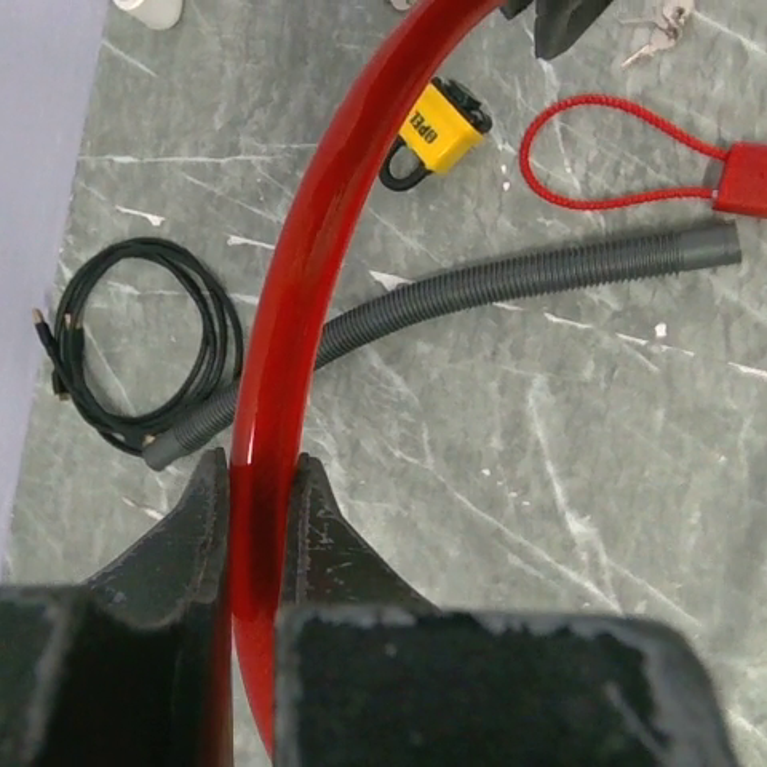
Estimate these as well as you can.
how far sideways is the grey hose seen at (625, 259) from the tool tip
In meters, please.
Maybe 0.178 meters right.
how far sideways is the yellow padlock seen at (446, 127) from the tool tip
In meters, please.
Maybe 0.087 meters right.
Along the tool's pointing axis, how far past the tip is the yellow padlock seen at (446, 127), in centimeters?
Close to 29.0 centimeters.
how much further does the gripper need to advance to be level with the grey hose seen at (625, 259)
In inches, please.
Roughly 8.2 inches.
